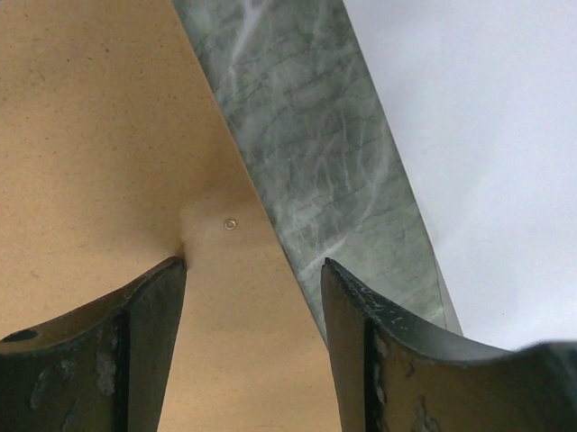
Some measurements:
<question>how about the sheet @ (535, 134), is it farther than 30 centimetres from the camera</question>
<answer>nope</answer>
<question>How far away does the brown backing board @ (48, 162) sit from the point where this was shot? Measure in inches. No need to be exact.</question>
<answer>5 inches</answer>
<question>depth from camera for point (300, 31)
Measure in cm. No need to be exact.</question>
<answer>12 centimetres</answer>
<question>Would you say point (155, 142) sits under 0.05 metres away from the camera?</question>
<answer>nope</answer>
